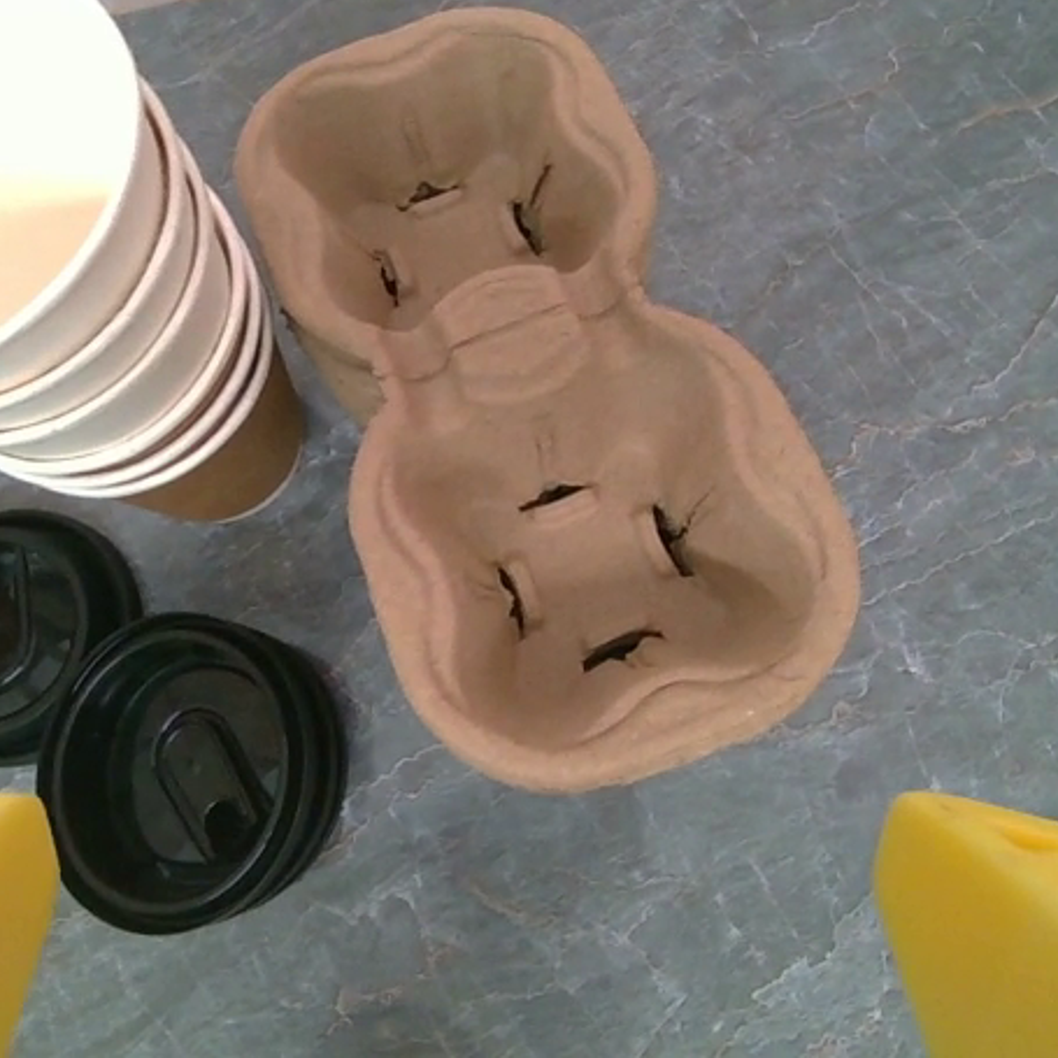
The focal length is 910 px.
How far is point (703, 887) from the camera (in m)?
0.29
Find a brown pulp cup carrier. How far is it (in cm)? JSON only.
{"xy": [603, 535], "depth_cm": 24.6}
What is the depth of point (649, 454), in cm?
24.4
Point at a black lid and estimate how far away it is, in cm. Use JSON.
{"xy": [15, 594], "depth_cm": 30.8}
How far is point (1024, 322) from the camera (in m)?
0.33
